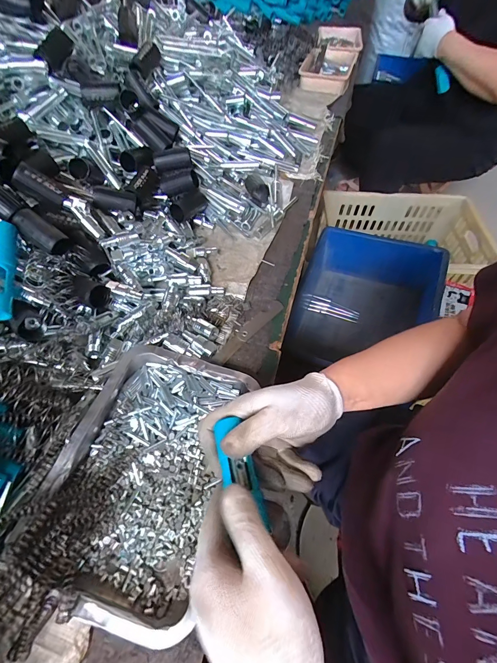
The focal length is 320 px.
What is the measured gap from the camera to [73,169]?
19.02 inches

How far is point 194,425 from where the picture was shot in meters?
0.373

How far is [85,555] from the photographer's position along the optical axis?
30.0cm

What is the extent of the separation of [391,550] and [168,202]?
0.560 m

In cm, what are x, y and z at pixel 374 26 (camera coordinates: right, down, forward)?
(61.3, -148.4, 153.5)

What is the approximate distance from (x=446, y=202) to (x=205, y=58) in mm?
853

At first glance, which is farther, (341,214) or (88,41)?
(341,214)

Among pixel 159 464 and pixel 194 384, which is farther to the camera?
pixel 194 384

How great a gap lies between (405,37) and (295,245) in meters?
1.640

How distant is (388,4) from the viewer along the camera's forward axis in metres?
1.473

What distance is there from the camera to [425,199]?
41.46 inches

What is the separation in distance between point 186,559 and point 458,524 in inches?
9.33

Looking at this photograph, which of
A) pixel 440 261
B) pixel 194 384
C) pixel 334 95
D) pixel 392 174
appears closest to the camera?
pixel 194 384

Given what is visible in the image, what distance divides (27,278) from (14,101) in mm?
342

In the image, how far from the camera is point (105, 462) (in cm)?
34.3

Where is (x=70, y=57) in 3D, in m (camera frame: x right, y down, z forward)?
(-0.303, -0.466, 0.536)

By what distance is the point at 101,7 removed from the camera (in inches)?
24.15

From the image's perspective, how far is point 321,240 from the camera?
32.81 inches

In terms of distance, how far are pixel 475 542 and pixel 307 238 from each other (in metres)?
0.465

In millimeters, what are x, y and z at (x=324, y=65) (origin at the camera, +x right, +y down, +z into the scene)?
(228, -801, 950)

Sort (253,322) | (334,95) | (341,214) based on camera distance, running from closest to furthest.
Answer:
1. (253,322)
2. (334,95)
3. (341,214)

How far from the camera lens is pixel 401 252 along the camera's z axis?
2.559 ft

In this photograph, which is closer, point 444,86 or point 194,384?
point 194,384
